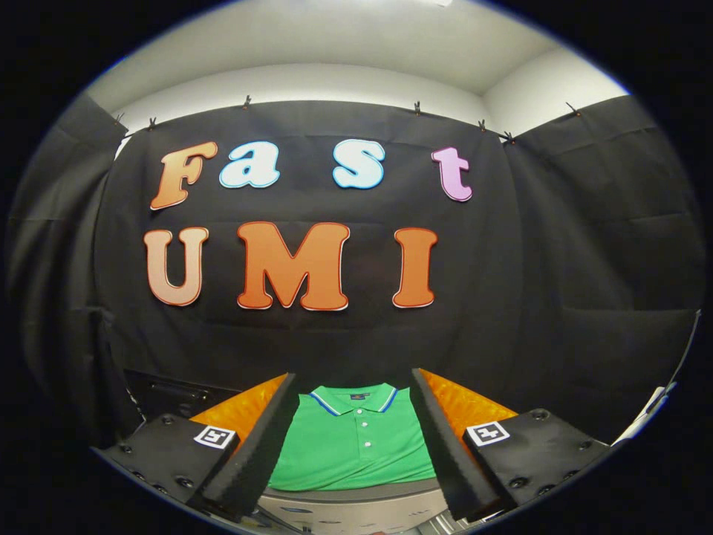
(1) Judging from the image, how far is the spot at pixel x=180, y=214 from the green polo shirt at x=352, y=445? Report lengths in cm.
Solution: It's about 93.8 cm.
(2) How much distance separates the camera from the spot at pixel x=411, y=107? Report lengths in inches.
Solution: Its depth is about 38.1 in.
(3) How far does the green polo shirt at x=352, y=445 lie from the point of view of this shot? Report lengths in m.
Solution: It's roughly 0.267 m from the lens.
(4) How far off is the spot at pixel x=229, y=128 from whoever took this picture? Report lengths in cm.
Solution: I'd say 73.2 cm.
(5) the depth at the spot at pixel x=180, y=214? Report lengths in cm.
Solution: Approximately 68.2 cm.
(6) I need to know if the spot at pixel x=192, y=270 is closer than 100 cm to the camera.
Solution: Yes.
